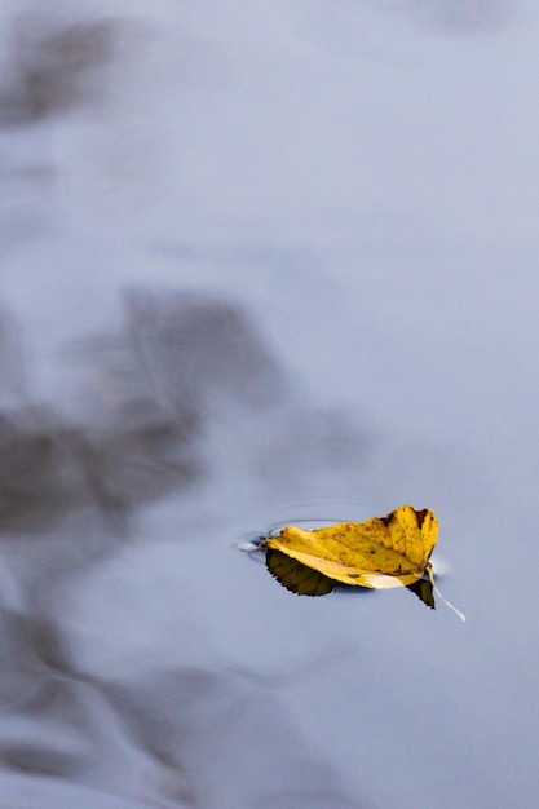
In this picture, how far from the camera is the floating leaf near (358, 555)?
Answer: 65.9 cm
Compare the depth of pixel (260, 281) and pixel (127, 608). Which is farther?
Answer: pixel (260, 281)
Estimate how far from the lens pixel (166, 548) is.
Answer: 66.9 cm
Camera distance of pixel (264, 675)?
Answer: 61.9 cm
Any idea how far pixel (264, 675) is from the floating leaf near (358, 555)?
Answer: 6.3 cm
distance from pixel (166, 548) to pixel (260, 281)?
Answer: 19.8 cm
